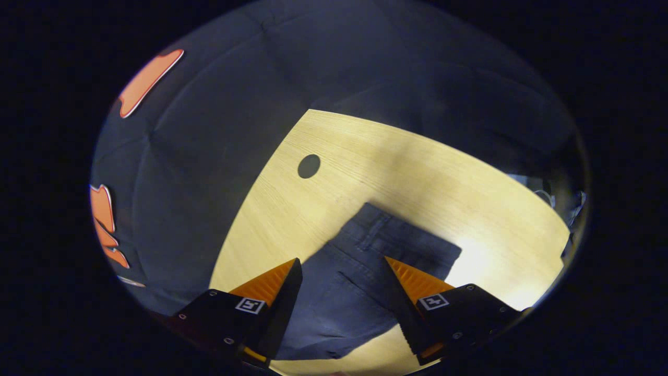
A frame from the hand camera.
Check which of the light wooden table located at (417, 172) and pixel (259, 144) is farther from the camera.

Farther: pixel (259, 144)

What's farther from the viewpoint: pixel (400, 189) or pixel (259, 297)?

Farther: pixel (400, 189)

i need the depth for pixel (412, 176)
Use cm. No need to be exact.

Looks like 21 cm.

